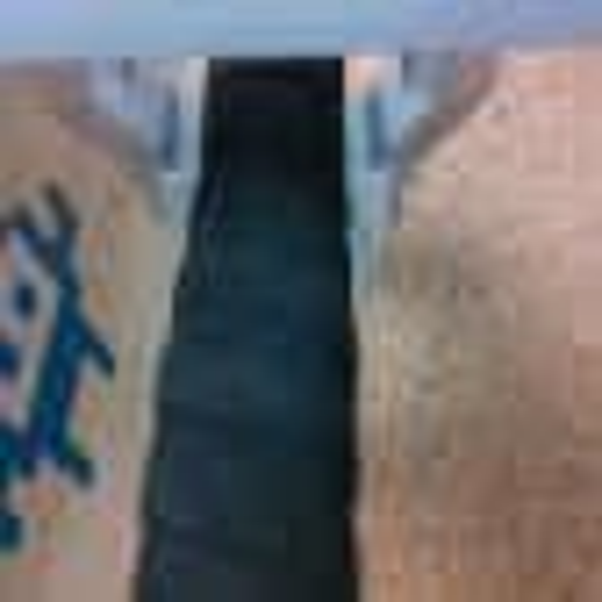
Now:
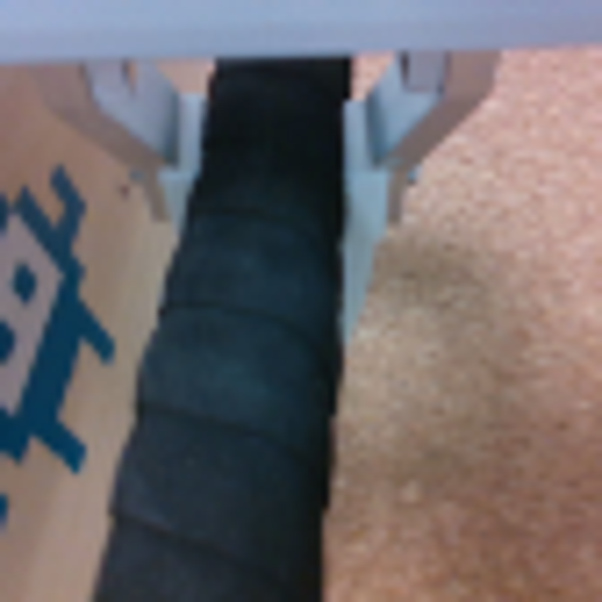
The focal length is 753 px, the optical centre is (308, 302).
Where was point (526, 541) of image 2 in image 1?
[439, 542]
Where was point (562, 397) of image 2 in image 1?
[474, 400]
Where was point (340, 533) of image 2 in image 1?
hidden
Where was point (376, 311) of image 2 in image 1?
hidden
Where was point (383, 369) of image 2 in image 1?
hidden
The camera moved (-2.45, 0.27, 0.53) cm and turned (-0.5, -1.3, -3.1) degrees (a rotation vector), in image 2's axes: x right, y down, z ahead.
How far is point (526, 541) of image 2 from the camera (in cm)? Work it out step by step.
In image 1: (439, 542)
Lens distortion: small
Without the rotation = (439, 542) rotated by (0.5, 1.3, 3.1) degrees = (443, 543)
Parallax in x = 443 - 526 = -83 px
Pixels from centre = 443 - 308 = 135 px
Depth = (focal length × move right - pixels from centre × move ahead) / parallax = (753 × (-2.45) - 135 × 0.53) / (-83) = (-1844.85 - 71.55) / (-83) = -1916.4 / (-83) = 23.1 cm
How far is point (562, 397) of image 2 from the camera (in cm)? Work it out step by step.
In image 1: (474, 400)
Lens distortion: small
Without the rotation = (474, 400) rotated by (0.5, 1.3, 3.1) degrees = (486, 403)
Parallax in x = 486 - 562 = -76 px
Pixels from centre = 486 - 308 = 178 px
Depth = (focal length × move right - pixels from centre × move ahead) / parallax = (753 × (-2.45) - 178 × 0.53) / (-76) = (-1844.85 - 94.34) / (-76) = -1939.19 / (-76) = 25.5 cm
